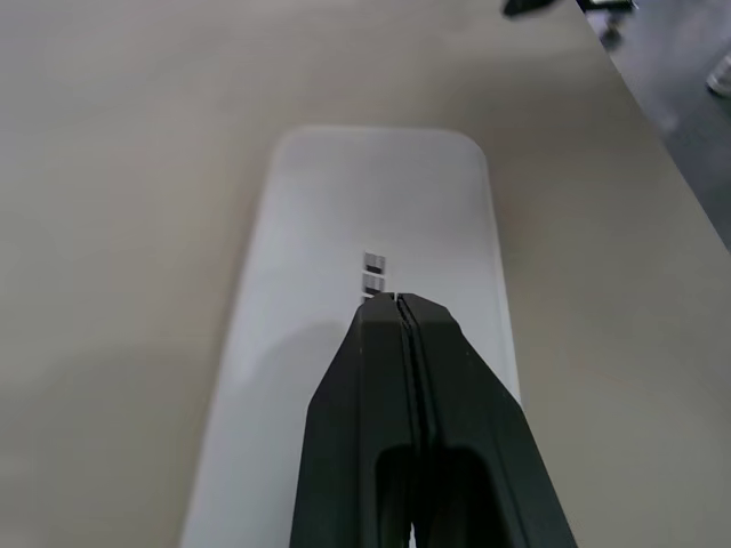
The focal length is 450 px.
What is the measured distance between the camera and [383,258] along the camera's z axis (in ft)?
0.48

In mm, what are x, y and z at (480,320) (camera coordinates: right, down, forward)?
(36, 14, 142)

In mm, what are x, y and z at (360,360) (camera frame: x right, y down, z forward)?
(-1, 13, 68)

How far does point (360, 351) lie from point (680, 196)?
0.20m

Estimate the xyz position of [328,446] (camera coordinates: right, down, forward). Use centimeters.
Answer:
(-0.5, 2.2, 5.9)

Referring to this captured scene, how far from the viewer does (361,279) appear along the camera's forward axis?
0.14 m

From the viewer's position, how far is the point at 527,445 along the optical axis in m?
0.06

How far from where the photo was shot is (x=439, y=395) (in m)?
0.06

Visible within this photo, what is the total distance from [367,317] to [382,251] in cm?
7.4

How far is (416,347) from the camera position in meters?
0.07

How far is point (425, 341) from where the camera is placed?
0.07 meters

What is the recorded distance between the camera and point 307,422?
0.06m

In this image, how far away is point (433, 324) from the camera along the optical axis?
7.4 centimetres

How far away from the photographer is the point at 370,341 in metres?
0.07
